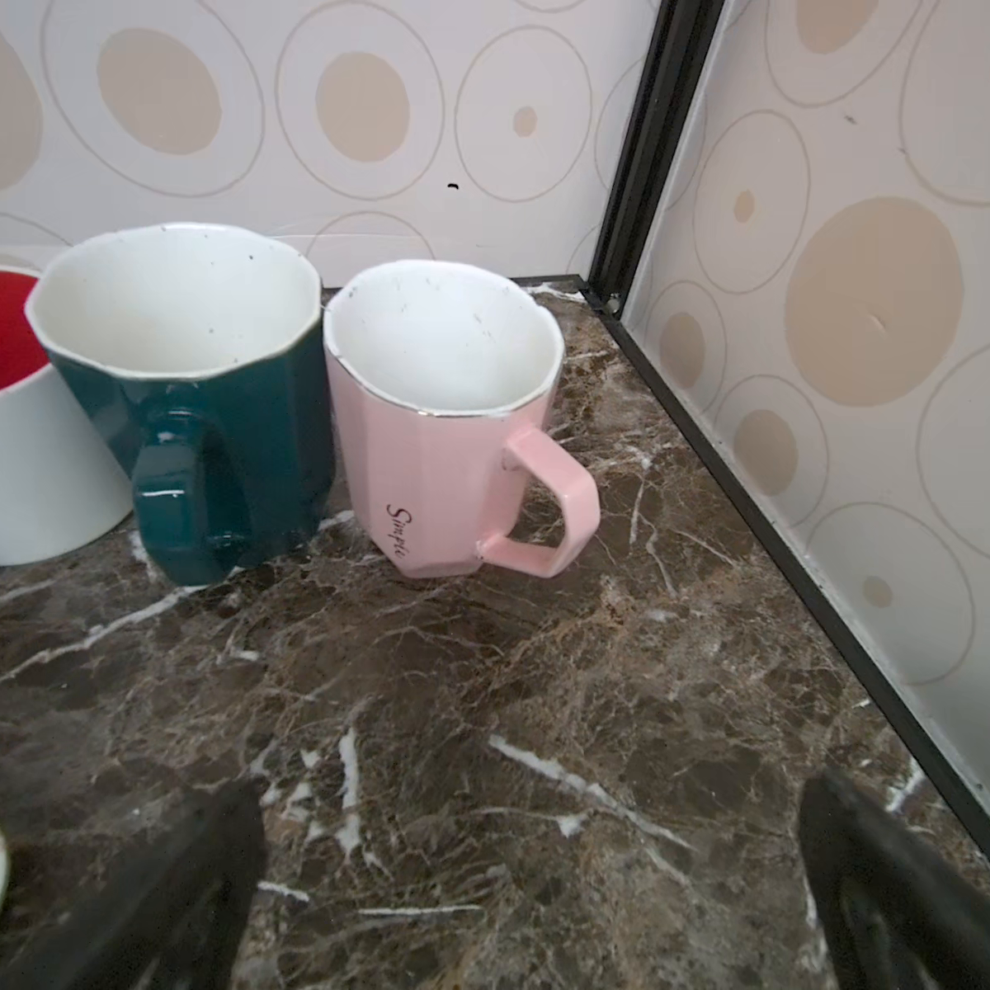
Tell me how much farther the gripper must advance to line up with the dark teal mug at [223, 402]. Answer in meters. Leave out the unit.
0.102
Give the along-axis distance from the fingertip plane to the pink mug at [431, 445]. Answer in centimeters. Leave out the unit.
10.3
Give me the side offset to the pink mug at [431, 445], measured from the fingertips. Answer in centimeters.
left: 3.1
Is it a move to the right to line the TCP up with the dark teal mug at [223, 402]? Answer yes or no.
no
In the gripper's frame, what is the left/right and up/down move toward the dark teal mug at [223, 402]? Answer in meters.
left: 0.093; up: 0.034
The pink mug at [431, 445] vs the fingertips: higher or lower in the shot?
higher
